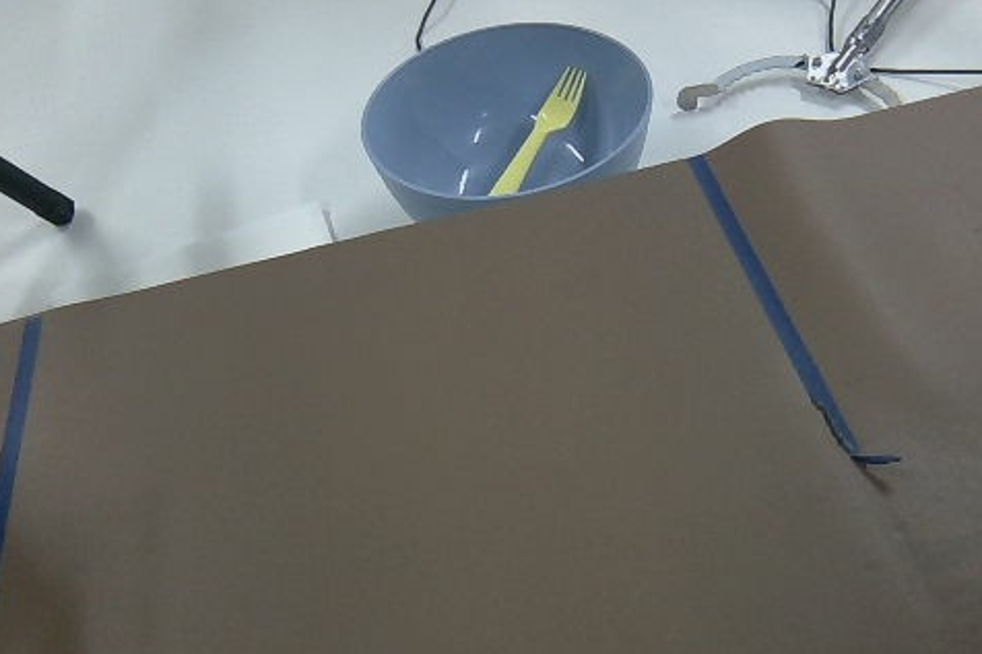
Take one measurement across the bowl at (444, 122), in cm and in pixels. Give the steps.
Physical size ≈ 19.4 cm
Edges: (366, 147), (648, 77)
Size in pixels = √((648 - 366)² + (147 - 77)²) = 291 px
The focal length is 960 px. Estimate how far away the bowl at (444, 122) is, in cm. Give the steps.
Distance from the camera = focal length × physical size / size in pixels = 960 × 19.4 / 291 = 64.0 cm
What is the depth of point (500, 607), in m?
0.409
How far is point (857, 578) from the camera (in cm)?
39.7
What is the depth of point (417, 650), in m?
0.401
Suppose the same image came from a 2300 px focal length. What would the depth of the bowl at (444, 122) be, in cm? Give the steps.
Distance from the camera = focal length × physical size / size in pixels = 2300 × 19.4 / 291 = 153.3 cm
